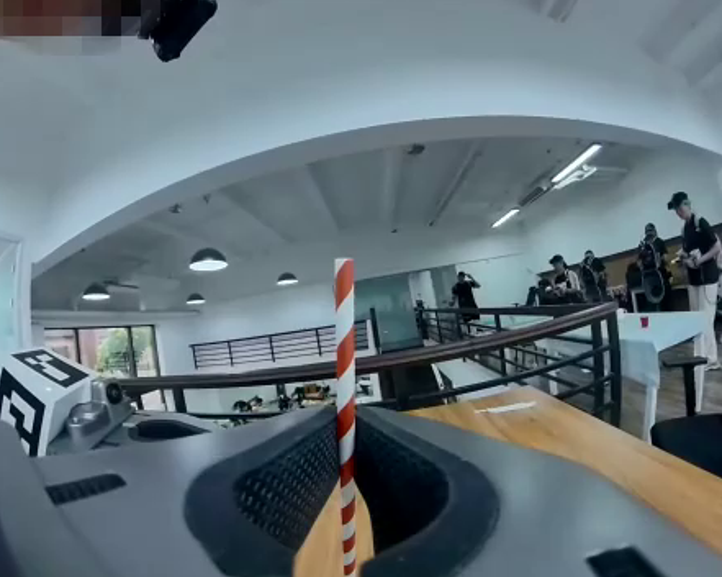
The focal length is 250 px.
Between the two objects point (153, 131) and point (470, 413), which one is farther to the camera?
point (153, 131)

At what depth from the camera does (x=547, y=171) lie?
4.273 metres

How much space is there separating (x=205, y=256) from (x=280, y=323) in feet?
14.582

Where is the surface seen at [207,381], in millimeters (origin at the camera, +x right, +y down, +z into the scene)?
(-872, 526, 1218)

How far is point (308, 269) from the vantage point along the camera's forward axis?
7042 mm

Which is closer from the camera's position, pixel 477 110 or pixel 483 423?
pixel 483 423

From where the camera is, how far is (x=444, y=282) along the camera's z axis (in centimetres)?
693.7

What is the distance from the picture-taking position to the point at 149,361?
615.3 centimetres

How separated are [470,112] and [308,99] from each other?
94.5 centimetres

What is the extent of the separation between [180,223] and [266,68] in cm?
449.8

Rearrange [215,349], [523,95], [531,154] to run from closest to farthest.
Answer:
[523,95] < [531,154] < [215,349]

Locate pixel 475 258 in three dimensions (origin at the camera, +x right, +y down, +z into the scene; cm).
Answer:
(326.8, -86.7, 670.1)

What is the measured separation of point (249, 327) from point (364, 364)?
6985mm

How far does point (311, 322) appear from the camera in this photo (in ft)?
23.540

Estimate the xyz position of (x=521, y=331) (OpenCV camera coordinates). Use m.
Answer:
(0.812, 0.217, 1.123)

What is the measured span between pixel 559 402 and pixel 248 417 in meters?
1.474

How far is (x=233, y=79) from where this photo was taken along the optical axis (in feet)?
4.260

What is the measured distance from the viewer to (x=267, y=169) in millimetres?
1411

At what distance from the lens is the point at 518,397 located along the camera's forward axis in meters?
0.914

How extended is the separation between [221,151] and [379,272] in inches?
227.97

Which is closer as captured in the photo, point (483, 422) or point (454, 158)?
point (483, 422)

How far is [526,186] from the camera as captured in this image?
498.9cm

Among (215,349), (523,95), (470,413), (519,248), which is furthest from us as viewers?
(215,349)
